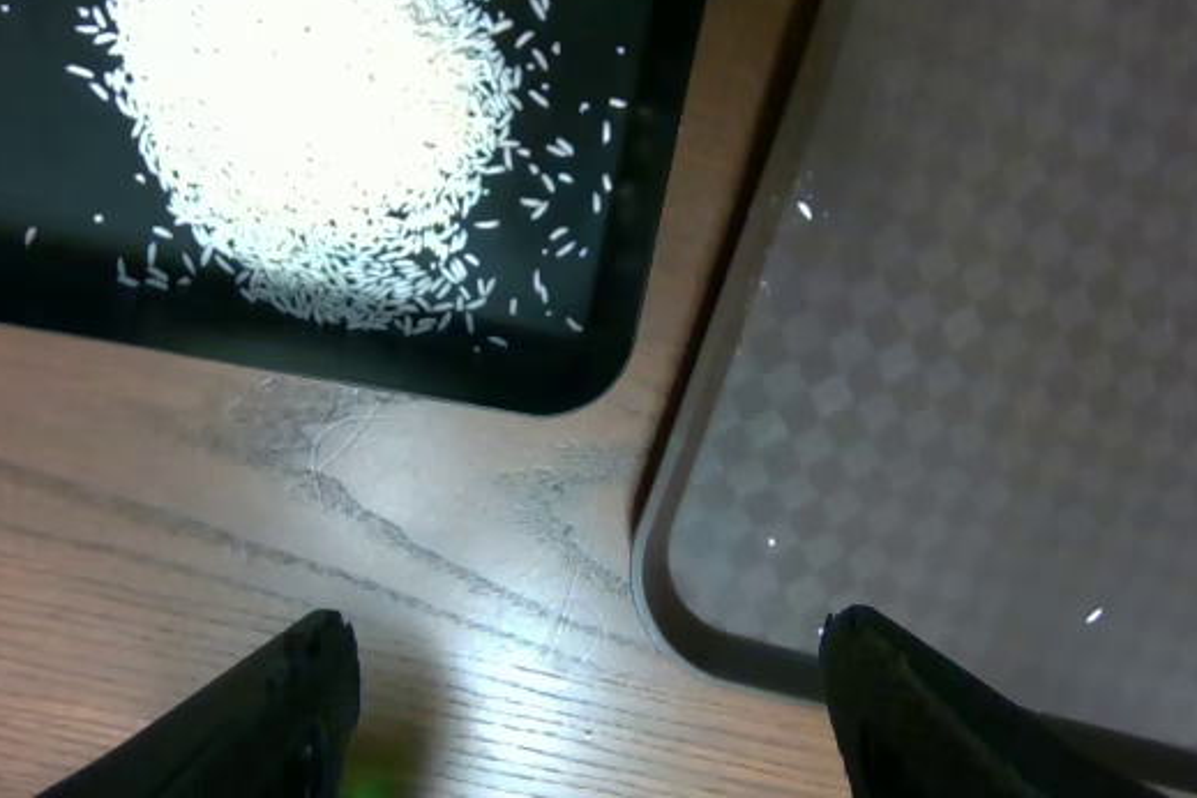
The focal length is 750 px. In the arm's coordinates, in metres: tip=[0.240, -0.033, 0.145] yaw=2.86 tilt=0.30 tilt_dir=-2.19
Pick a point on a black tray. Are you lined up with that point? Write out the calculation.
Black tray: pixel (38, 171)
Spot straight below the gripper: (536, 417)
Error right in the picture ≈ -0.147 m
Error up in the picture ≈ 0.072 m
Picture right, in the arm's axes = (cos(yaw), sin(yaw)) = (cos(2.86), sin(2.86)) = (-0.961, 0.278)
Picture up, in the arm's axes = (-sin(yaw), cos(yaw)) = (-0.278, -0.961)
Move = error right × picture right + error up × picture up = -0.147 × (-0.961, 0.278) + 0.072 × (-0.278, -0.961) = (0.121, -0.110) m
New position = tip + move = (0.240, -0.033) + (0.121, -0.110) = (0.361, -0.143) m
Length of the move = √(0.121² + (-0.110)²) = 0.164 m
Lined up (within 0.02 m)? 0.164 ≥ 0.02, so no
